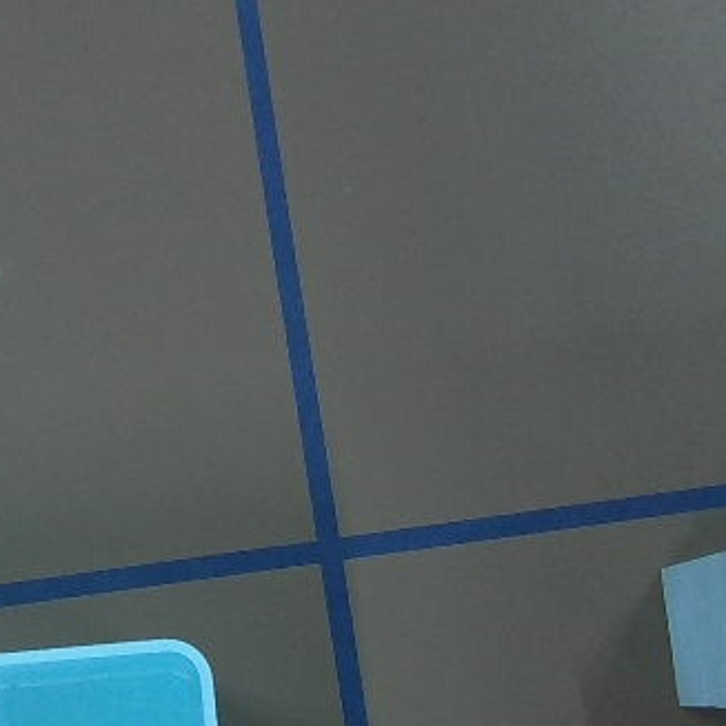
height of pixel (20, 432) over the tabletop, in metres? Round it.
0.00
